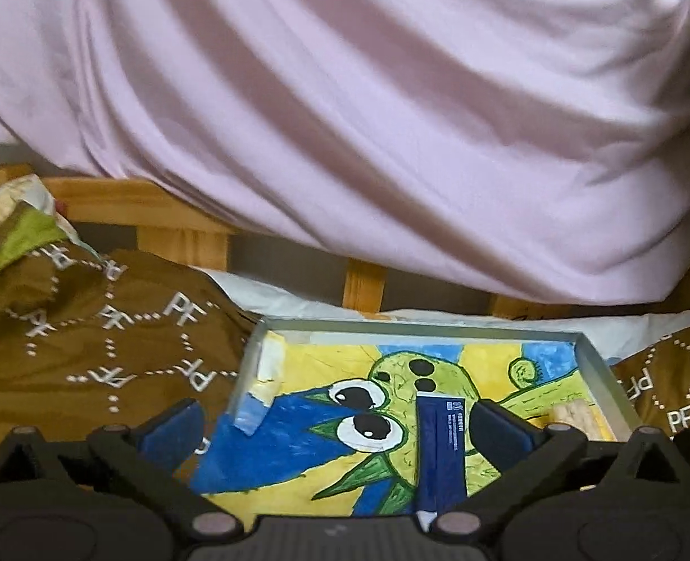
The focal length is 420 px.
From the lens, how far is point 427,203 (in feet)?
1.335

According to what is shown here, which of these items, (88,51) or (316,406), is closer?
(316,406)

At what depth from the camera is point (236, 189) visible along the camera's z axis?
42.8cm

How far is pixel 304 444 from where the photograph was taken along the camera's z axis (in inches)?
12.33

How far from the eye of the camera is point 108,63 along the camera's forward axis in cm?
41.0

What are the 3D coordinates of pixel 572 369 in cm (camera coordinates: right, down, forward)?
(24.5, 9.2, 39.3)

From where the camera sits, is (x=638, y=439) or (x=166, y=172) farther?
(x=166, y=172)

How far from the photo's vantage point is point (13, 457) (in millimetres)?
64

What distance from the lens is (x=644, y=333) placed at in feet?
1.366

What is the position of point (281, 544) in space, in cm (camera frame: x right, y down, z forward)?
(-0.9, 3.9, 5.3)

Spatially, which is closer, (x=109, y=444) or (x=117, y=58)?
(x=109, y=444)

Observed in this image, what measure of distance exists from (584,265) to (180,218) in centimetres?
48.2

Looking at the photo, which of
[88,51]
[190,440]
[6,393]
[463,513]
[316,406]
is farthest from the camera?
[88,51]

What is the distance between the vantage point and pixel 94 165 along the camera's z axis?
0.465 metres

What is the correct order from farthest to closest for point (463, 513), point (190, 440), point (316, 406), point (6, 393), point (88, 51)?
point (88, 51)
point (316, 406)
point (6, 393)
point (190, 440)
point (463, 513)

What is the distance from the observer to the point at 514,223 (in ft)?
1.436

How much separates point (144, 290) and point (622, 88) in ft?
2.063

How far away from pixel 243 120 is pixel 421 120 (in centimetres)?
19.4

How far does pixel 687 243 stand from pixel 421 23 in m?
0.469

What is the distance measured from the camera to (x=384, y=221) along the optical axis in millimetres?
431

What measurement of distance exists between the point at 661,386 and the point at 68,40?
812 mm

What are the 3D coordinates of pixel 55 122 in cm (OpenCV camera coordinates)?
(-38.3, -21.7, 42.8)

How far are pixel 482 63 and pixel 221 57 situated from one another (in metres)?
0.281
